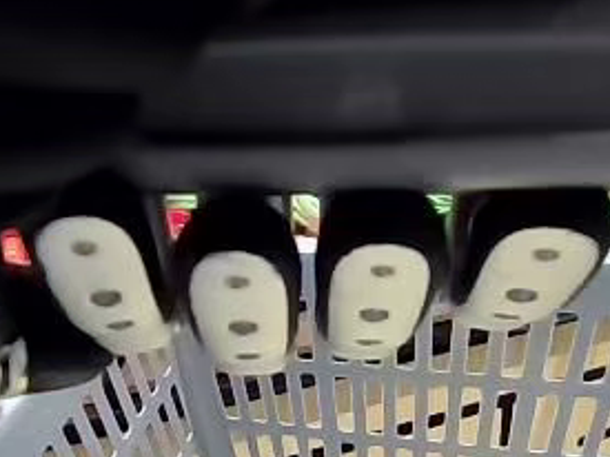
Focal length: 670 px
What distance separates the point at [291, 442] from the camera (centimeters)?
54.7 cm
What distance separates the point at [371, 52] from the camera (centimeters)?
6.7 cm
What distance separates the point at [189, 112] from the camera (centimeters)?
7.2 cm
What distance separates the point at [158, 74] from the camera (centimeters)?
6.6 cm
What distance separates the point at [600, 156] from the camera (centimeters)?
7.2 cm
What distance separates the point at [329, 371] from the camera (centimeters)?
30.6 cm
